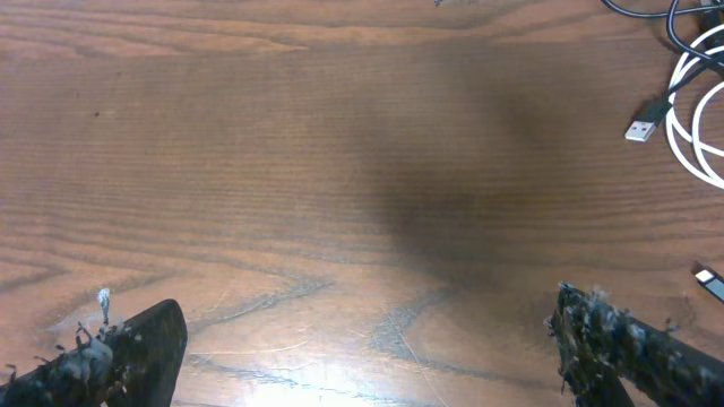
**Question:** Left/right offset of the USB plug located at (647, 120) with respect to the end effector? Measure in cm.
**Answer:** 19.4 right

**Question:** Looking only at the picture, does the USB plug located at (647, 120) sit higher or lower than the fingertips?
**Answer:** higher

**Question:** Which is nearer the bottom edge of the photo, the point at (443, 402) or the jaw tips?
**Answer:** the point at (443, 402)

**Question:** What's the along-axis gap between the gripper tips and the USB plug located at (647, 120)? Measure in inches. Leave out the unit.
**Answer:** 6.9

